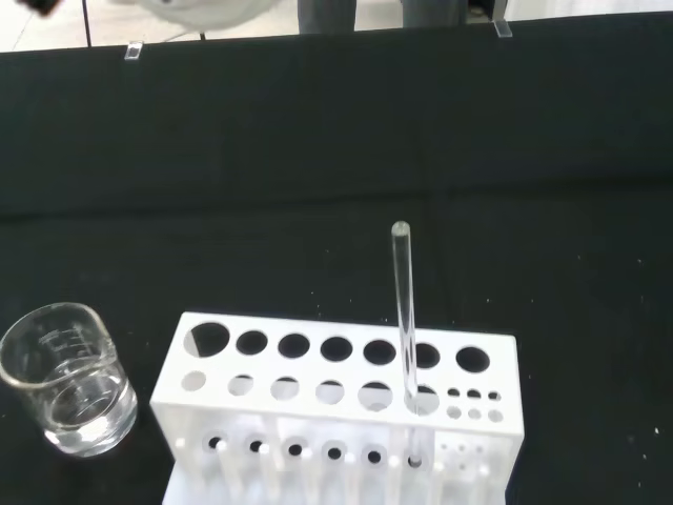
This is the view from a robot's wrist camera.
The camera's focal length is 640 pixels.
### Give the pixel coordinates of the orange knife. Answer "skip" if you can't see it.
skip

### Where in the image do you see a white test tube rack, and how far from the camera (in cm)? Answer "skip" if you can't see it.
(337,405), 39.0 cm

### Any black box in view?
no

